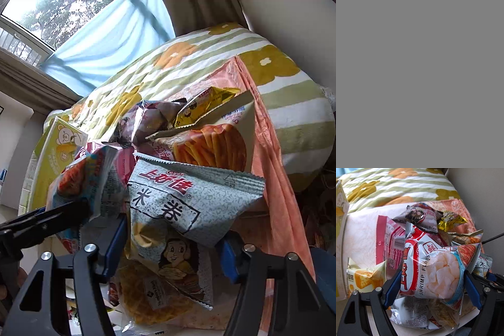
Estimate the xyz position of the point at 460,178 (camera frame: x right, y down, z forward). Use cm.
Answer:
(43.9, -86.9, 71.2)

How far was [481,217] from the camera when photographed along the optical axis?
627 mm

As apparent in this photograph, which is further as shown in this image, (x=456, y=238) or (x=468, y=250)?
(x=456, y=238)

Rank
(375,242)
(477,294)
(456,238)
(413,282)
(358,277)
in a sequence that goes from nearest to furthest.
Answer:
1. (477,294)
2. (413,282)
3. (358,277)
4. (456,238)
5. (375,242)

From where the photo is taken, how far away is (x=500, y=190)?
13.75 inches

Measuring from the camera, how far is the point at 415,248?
104 mm

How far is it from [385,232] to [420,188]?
654 millimetres

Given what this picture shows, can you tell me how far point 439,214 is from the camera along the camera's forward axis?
25.4 cm

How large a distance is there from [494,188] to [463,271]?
0.81 m

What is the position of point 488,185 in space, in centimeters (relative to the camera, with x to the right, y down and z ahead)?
(56.0, -57.2, 44.5)

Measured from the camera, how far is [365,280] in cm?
14.6

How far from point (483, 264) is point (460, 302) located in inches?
4.08

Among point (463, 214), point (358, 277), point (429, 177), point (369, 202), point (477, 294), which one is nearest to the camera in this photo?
point (477, 294)

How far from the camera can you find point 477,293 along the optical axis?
0.208ft

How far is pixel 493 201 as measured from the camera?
46.3 cm

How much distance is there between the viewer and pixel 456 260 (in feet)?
0.32

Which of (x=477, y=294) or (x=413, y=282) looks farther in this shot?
(x=413, y=282)

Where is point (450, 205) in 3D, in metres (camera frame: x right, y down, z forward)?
(0.127, -0.207, 0.343)

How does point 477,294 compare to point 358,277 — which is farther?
point 358,277

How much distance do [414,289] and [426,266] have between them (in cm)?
3.1

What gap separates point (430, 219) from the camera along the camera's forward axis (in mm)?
195

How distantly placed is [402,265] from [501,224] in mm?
752

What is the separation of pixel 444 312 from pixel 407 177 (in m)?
0.99
